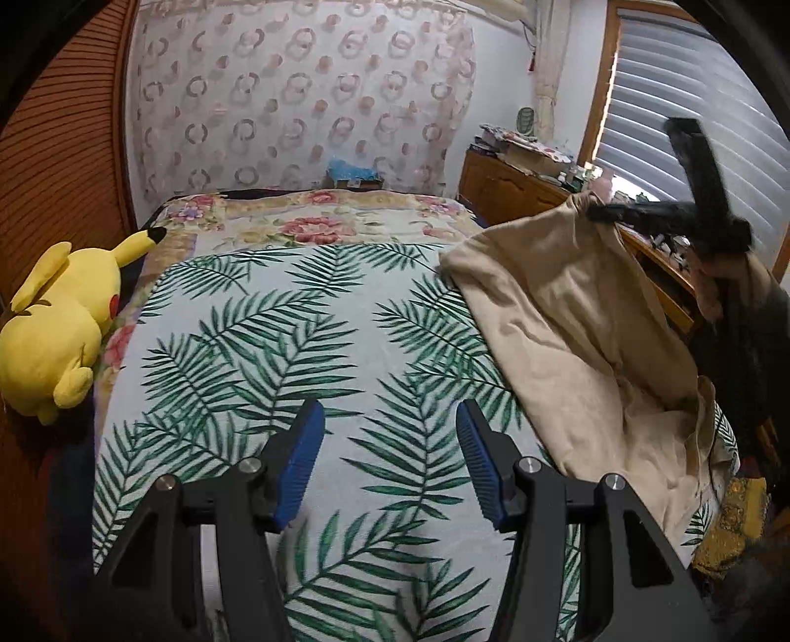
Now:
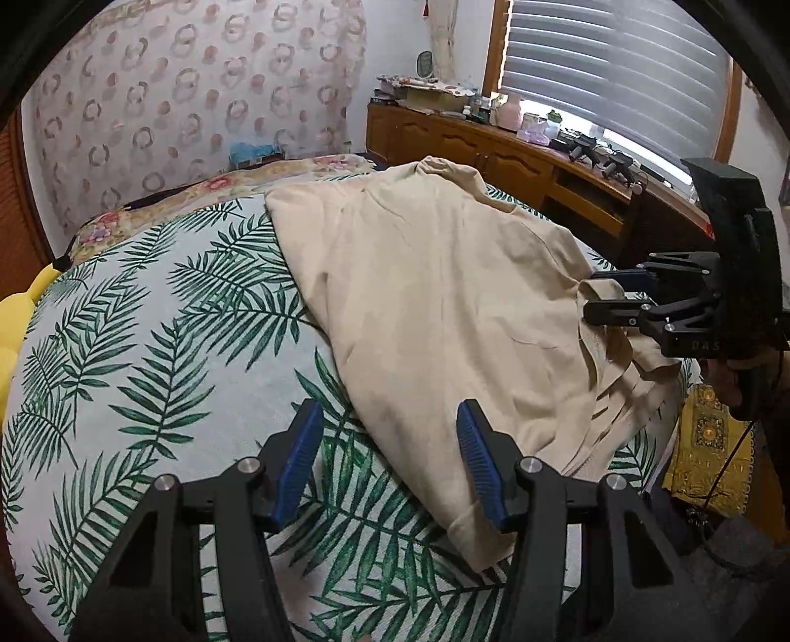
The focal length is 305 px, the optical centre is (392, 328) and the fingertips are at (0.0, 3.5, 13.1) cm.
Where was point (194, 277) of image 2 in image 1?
[410, 329]
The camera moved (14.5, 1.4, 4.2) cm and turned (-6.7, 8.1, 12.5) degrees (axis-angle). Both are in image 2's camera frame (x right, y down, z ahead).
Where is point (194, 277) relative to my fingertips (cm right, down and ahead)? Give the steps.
Same point in image 1: (410, 329)
Lens distortion: too large to triangulate
Depth by eye ≈ 21.8 cm
Right of the camera ≈ -17.0 cm
Down from the camera ≈ -4.3 cm
From the fingertips = (right, down, depth) - fingertips = (-17.0, -4.3, 21.8) - (0.0, 3.5, 13.1) = (-17.0, -7.8, 8.7) cm
Would the fingertips close on that exact spot? no
